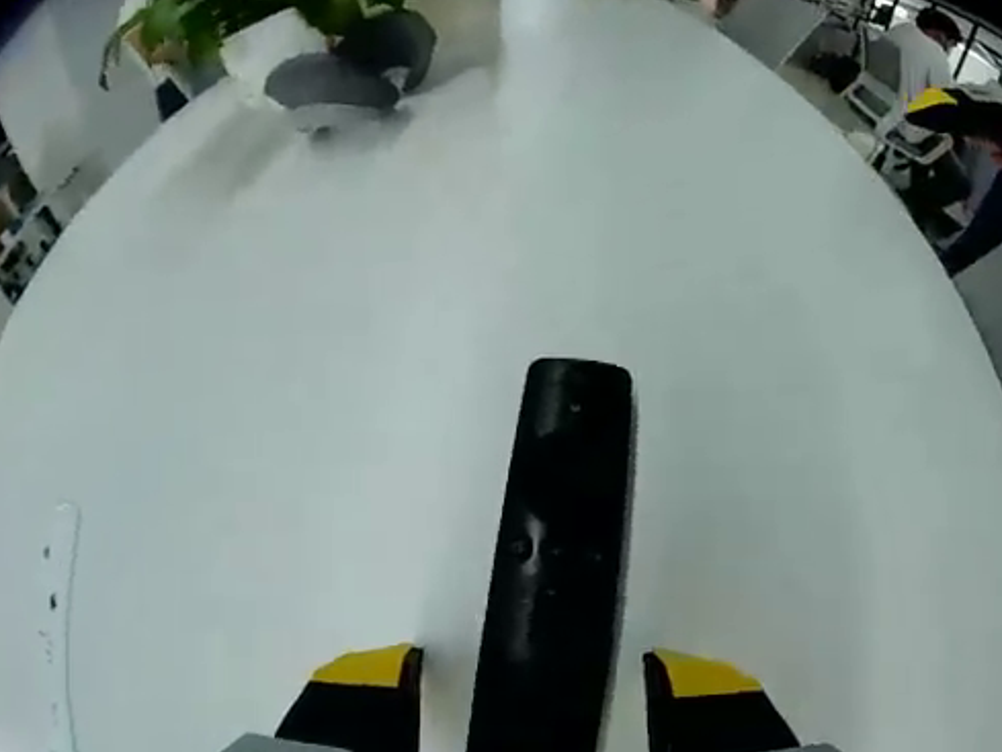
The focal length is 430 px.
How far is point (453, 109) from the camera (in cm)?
26.6
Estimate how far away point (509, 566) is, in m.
0.123
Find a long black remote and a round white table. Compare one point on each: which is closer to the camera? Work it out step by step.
Long black remote: pixel (554, 585), depth ≈ 12.0 cm
Round white table: pixel (232, 421), depth ≈ 15.6 cm
Depths: 12.0 < 15.6
Answer: long black remote
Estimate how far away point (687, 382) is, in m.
0.162
